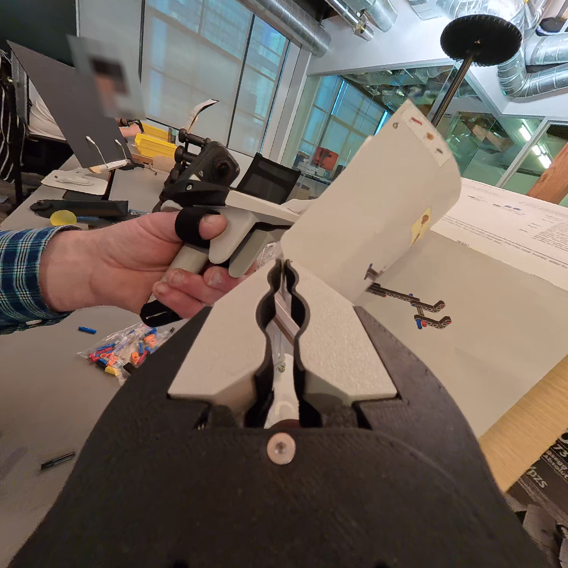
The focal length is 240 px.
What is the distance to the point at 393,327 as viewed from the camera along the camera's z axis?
234 millimetres

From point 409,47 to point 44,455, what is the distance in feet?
14.291

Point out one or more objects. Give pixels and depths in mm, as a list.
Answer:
- grey table (46,384): 289 mm

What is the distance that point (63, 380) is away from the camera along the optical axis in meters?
0.300

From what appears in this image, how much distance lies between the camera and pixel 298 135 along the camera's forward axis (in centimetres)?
496.9

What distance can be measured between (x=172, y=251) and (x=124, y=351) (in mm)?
236

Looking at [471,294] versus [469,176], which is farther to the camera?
[469,176]

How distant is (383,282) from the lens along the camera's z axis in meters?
0.266

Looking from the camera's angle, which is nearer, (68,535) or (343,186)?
(68,535)

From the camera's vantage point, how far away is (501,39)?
4.059ft

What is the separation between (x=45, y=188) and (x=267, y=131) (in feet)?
16.453

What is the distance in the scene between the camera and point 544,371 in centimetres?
17.9

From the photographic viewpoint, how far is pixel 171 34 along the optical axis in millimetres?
3620

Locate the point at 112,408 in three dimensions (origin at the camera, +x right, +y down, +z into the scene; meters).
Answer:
(-0.043, 0.031, 0.060)

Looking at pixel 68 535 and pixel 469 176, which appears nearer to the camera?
pixel 68 535

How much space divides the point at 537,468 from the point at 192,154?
1416mm

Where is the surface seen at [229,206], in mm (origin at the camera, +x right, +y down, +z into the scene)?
(-43, -61, 188)

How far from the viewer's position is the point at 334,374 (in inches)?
2.71
